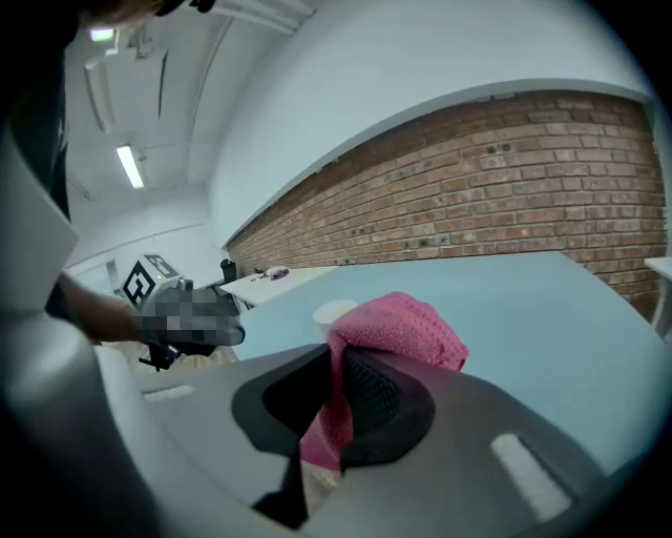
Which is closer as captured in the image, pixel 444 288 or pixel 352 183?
pixel 444 288

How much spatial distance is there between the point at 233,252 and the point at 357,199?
3.19m

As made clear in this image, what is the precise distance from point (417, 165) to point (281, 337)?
31.64 inches

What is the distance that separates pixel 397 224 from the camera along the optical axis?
28.59 inches

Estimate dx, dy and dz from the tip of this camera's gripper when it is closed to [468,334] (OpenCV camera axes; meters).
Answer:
(0.229, 0.063, 0.108)

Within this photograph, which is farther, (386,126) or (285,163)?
(285,163)

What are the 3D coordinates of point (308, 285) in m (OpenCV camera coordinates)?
(-0.155, 0.092, 0.787)

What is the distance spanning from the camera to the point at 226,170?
1.75m

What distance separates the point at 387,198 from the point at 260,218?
1.49 meters

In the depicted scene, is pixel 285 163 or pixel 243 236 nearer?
pixel 285 163

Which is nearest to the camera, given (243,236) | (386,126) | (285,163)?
(386,126)

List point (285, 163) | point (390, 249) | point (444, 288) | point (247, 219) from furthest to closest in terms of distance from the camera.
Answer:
point (247, 219), point (285, 163), point (390, 249), point (444, 288)

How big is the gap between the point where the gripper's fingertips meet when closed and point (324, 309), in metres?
0.17

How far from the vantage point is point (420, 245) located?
26.86 inches

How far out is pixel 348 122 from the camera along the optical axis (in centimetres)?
57.9

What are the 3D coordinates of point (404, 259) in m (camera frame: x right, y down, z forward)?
(0.329, -0.041, 0.757)

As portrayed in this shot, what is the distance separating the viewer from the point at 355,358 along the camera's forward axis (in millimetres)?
85

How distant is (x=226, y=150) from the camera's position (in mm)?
1613

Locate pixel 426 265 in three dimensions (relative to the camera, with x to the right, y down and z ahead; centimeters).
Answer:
(36.7, -0.8, 61.4)

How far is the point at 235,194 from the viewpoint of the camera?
168.8 cm

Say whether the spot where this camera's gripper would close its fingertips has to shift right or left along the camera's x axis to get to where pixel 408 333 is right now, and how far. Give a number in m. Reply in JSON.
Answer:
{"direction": "right", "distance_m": 0.051}

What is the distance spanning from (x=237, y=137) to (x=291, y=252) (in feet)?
4.91

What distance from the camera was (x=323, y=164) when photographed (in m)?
0.84

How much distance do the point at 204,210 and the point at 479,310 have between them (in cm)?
445.6

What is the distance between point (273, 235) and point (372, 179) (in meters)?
1.21

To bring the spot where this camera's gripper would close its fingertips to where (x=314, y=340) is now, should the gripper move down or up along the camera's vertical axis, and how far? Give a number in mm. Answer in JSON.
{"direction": "down", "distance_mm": 110}

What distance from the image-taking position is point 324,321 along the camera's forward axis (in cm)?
23.6
